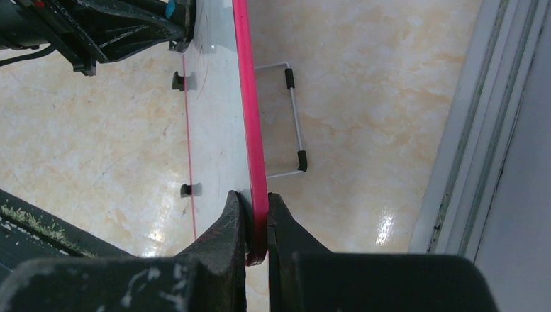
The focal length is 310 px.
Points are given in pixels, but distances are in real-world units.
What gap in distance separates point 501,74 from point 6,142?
77.5 cm

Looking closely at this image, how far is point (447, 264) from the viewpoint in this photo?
0.113 ft

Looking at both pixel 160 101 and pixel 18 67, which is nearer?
pixel 160 101

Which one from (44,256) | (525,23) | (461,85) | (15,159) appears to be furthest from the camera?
(15,159)

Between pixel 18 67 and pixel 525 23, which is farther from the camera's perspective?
pixel 18 67

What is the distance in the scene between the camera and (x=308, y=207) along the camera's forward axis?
380mm

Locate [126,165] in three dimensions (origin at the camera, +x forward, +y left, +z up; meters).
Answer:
(0.458, 0.225, -0.014)

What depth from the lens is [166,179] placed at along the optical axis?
43.7 cm

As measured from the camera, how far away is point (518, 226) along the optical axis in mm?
336

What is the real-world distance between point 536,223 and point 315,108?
0.876 ft

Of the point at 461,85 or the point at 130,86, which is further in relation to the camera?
the point at 130,86

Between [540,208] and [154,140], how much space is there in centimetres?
47.9

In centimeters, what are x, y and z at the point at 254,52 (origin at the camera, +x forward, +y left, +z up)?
(42.8, 2.9, 14.5)

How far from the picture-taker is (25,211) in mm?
498

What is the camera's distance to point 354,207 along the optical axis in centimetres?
36.6

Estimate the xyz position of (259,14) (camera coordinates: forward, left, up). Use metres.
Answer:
(0.436, 0.023, 0.202)

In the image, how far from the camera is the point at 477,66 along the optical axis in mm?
363

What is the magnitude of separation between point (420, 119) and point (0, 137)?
2.256ft

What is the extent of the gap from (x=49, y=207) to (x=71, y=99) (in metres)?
0.180

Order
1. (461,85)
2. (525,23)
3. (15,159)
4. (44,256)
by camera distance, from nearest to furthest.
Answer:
(461,85) → (525,23) → (44,256) → (15,159)

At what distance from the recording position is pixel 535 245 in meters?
0.313

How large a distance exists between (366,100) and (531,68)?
0.210m

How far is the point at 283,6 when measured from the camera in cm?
42.8
